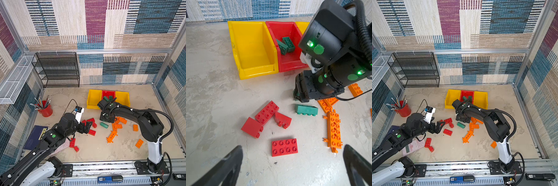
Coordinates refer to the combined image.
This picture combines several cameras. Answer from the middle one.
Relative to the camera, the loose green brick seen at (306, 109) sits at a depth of 31.3 cm.
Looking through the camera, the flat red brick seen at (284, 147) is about 25.8 cm away.
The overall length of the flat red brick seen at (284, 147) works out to 6.4 cm.
